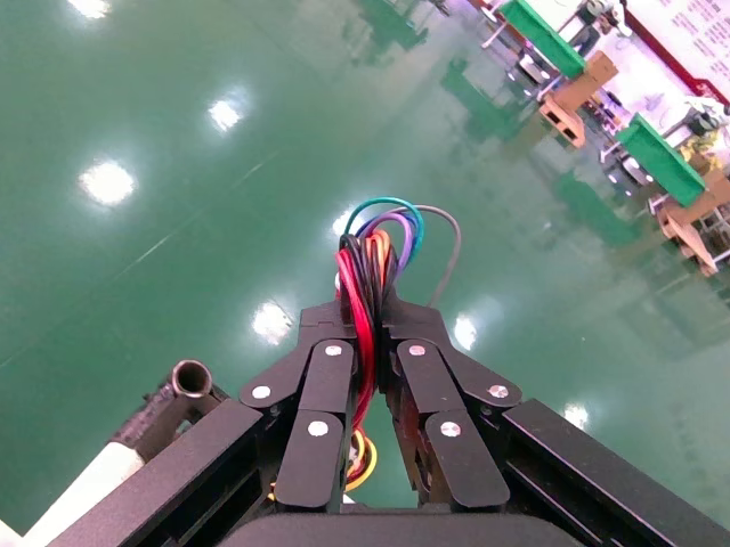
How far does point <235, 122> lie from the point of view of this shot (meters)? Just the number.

1.999

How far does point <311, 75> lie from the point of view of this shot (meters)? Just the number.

2.548

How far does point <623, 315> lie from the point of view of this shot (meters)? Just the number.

3.188

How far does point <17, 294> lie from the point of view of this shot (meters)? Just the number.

1.145

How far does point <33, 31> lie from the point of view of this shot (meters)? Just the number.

1.630

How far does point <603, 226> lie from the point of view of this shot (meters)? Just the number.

3.816

